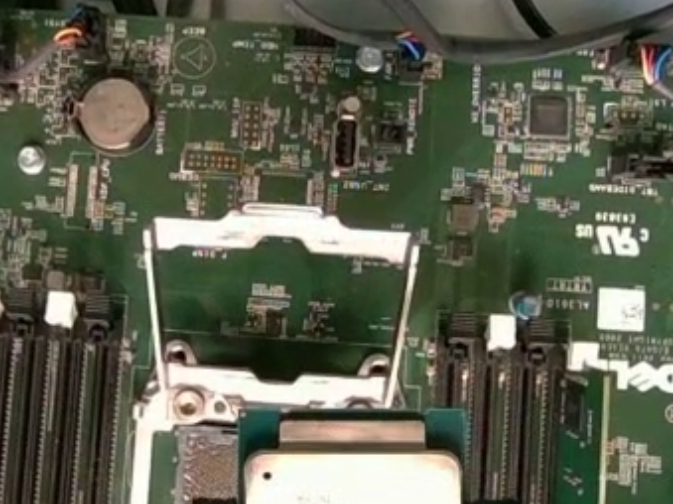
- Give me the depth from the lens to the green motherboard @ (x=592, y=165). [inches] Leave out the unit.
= 8.8
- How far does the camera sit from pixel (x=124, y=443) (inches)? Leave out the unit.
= 8.5
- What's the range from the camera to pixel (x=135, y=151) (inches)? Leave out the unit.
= 8.6
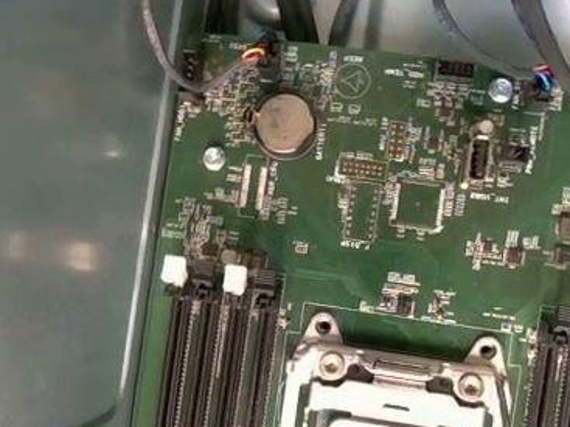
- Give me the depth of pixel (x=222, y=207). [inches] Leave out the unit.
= 8.6
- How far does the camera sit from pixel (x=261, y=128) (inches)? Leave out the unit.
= 8.4
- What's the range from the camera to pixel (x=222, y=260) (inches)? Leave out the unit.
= 8.4
